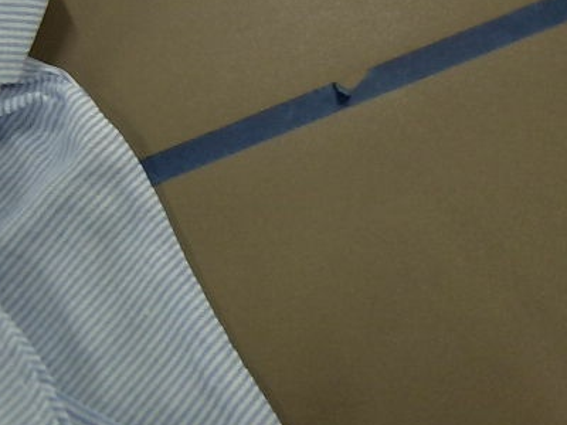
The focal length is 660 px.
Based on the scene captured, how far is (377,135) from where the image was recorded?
199mm

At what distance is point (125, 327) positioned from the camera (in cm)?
18.1

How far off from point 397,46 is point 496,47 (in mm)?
30

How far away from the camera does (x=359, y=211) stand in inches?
7.59

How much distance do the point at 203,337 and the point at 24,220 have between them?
0.062m

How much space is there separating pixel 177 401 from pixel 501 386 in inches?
3.31

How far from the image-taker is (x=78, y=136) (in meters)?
0.190

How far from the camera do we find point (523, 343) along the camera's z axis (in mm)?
180

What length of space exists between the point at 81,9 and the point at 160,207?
0.082 metres

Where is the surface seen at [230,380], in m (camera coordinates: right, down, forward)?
(-0.014, 0.044, 0.174)

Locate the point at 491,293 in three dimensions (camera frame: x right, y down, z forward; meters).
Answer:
(0.056, 0.022, 0.184)

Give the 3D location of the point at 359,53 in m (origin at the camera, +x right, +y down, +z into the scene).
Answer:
(0.024, -0.050, 0.207)

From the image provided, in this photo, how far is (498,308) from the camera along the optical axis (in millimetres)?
183

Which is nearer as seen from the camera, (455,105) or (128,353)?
(128,353)

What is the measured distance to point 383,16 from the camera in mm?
210

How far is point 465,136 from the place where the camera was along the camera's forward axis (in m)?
0.197

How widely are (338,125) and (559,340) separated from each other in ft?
0.275

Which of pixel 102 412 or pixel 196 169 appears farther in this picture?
pixel 196 169

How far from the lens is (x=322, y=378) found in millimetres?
181
